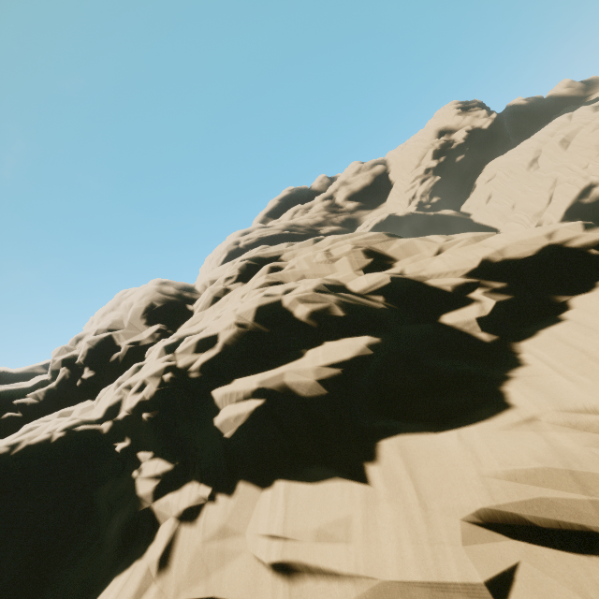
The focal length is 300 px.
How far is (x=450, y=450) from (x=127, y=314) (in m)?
21.4

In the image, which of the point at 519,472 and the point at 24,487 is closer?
the point at 519,472

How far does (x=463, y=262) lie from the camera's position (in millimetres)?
11203

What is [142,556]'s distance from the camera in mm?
8195

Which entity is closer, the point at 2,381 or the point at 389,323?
the point at 389,323

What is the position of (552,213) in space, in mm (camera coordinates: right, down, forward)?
(36798, -12447, 43531)

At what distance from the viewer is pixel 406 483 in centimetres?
629

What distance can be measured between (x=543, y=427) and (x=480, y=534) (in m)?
2.55

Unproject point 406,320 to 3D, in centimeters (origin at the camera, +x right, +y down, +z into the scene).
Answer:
(383, 75, 1070)

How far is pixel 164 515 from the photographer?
8.98m

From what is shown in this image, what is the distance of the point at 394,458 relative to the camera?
6.82 m

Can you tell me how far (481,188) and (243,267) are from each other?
5681 cm

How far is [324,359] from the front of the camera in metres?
8.80

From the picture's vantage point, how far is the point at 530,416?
635cm

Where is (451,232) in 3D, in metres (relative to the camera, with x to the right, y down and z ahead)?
(29.02, -12.77, 57.16)

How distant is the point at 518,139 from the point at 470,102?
1662 centimetres

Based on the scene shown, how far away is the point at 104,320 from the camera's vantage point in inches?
867

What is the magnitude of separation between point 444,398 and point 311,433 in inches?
148

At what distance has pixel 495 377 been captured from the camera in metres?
7.78

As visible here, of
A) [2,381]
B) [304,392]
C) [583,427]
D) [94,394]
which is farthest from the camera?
[2,381]

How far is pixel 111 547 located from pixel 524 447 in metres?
11.4

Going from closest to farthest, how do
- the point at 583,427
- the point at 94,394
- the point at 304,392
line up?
1. the point at 583,427
2. the point at 304,392
3. the point at 94,394

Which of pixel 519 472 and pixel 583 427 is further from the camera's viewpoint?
pixel 583 427
